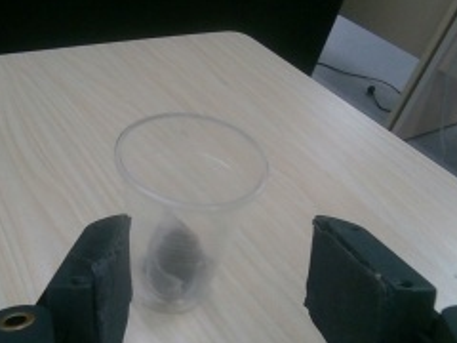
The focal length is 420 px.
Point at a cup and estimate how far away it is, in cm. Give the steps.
Location: (189, 161)
Endpoints: (185, 114), (209, 284)
Apparent size = sqrt((209 - 185)^2 + (284 - 114)^2) = 172 px
True size: about 9.0 cm
Distance from the camera = focal length * true size / apparent size = 420 * 9.0 / 172 = 22.0 cm
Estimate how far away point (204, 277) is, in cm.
21.5
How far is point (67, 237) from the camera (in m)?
0.264
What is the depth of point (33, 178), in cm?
29.8
